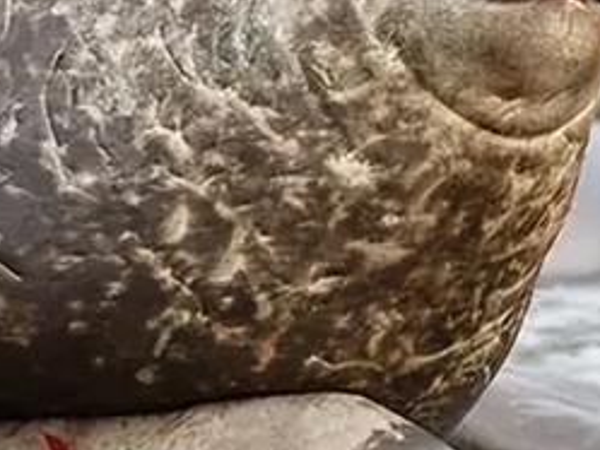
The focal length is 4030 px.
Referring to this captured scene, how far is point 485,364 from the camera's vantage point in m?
5.94

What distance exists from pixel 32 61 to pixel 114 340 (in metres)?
0.41

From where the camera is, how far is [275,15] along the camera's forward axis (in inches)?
221

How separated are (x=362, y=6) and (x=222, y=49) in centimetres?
21

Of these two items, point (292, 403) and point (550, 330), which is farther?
point (550, 330)

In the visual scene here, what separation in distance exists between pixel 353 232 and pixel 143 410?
0.39m

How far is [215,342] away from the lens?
18.4 feet

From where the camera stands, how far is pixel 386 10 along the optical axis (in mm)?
5569

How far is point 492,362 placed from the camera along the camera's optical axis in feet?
19.6

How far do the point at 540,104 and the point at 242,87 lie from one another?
0.42 m

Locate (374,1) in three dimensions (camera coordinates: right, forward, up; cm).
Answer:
(10, 557, 31)

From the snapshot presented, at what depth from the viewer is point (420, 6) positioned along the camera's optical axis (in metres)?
5.55

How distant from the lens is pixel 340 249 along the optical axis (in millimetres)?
5608

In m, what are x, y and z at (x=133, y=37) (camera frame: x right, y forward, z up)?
(-0.23, 5.65, 0.26)

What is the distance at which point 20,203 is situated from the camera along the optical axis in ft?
18.2

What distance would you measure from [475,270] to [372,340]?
0.18m

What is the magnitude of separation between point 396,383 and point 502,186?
337mm

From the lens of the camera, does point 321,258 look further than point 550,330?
No

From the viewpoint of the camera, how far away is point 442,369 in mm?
5848

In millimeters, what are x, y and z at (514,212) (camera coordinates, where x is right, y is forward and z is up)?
(306, 5744, 17)
